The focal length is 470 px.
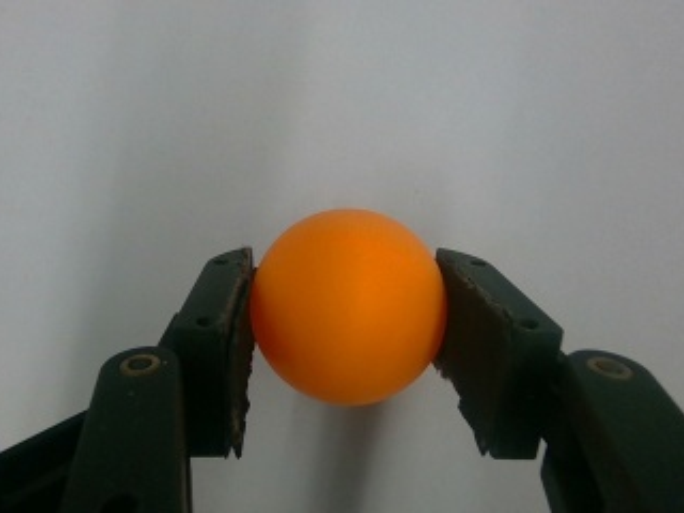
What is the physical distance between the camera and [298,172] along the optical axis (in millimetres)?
154

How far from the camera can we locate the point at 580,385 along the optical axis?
64 mm

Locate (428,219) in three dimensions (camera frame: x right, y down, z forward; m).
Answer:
(0.027, -0.012, 0.149)

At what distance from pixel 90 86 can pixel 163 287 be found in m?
0.08

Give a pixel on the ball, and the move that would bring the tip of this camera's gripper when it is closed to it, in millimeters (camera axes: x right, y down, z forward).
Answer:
(347, 306), offset (1, 1, -36)

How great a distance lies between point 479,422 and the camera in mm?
79

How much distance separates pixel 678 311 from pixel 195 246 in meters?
0.15

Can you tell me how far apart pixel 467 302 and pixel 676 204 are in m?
0.10

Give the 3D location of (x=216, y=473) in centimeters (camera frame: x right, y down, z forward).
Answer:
(-4.0, 7.0, 14.6)

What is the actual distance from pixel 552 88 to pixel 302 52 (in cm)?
8.1

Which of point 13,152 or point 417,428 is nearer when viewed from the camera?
point 417,428

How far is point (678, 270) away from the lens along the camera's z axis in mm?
142

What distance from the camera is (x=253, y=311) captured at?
0.09 metres

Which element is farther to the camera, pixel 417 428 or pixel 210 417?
pixel 417 428

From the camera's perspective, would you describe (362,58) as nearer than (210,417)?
No

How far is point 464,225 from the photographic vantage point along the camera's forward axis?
0.15m

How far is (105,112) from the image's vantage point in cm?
16.2

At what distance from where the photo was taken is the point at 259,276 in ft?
0.28
